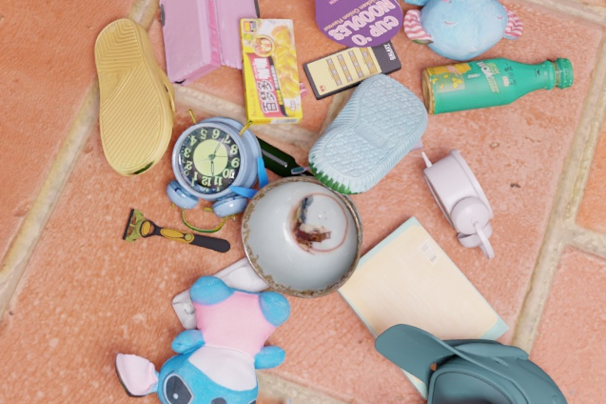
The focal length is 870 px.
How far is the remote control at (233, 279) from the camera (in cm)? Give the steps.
Opposite edges: (176, 315), (255, 272)
Physical size across the line of sight ~ 11.9 cm
Size in pixels = sqrt((255 - 176)**2 + (315 - 272)**2) = 90 px
Depth = focal length * physical size / size in pixels = 870 * 11.9 / 90 = 115.0 cm
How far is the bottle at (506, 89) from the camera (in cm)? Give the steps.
Opposite edges: (422, 91), (573, 72)
Physical size across the line of sight ~ 21.5 cm
Size in pixels = sqrt((573 - 422)**2 + (91 - 72)**2) = 152 px
Depth = focal length * physical size / size in pixels = 870 * 21.5 / 152 = 123.1 cm
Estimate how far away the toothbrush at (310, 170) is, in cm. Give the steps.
Opposite edges: (306, 172), (423, 142)
Physical size across the line of sight ~ 16.6 cm
Size in pixels = sqrt((423 - 306)**2 + (172 - 142)**2) = 121 px
Depth = focal length * physical size / size in pixels = 870 * 16.6 / 121 = 119.4 cm
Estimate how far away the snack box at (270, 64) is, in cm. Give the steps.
Opposite edges: (266, 19), (275, 123)
Physical size across the line of sight ~ 14.6 cm
Size in pixels = sqrt((275 - 266)**2 + (123 - 19)**2) = 104 px
Depth = focal length * physical size / size in pixels = 870 * 14.6 / 104 = 122.1 cm
